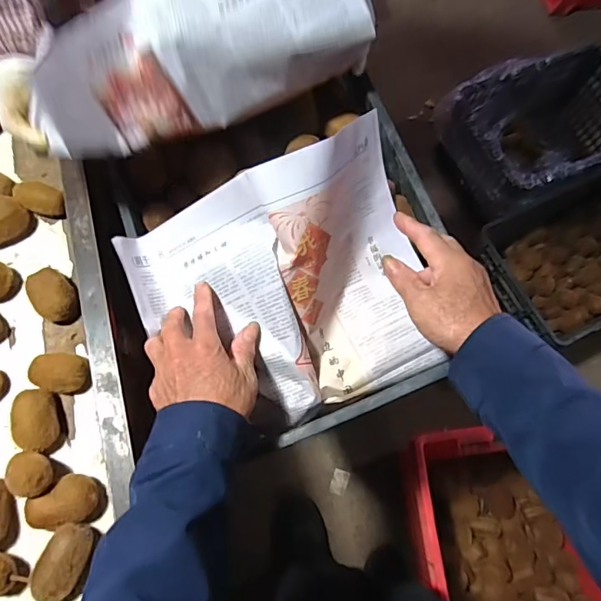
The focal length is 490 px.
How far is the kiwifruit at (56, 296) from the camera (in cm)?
60.0
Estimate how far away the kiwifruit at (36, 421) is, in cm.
54.7
